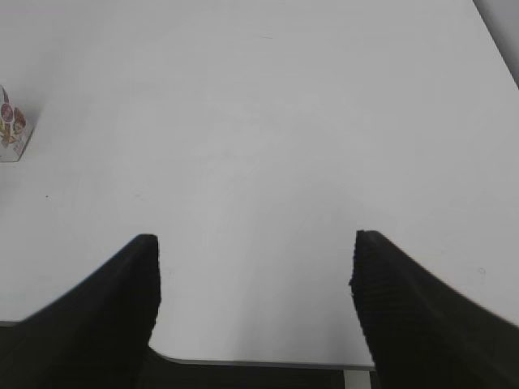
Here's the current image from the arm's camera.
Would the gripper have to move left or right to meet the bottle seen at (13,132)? left
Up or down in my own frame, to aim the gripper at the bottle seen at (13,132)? down
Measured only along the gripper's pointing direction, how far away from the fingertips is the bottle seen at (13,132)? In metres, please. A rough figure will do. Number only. 0.30
